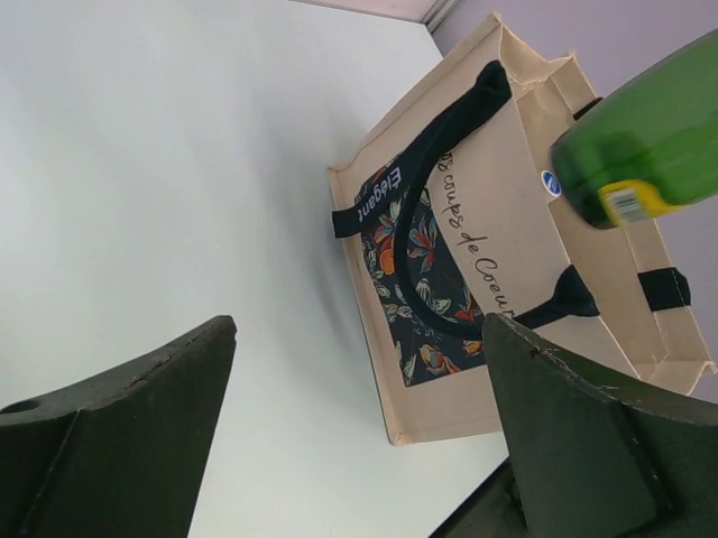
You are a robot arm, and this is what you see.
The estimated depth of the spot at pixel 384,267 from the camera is 0.468 m.
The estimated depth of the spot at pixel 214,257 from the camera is 0.423 m.
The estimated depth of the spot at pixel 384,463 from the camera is 0.444 m.
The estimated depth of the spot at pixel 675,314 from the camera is 0.378 m.
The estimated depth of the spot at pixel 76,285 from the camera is 0.348 m.
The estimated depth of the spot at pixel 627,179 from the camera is 0.216 m.
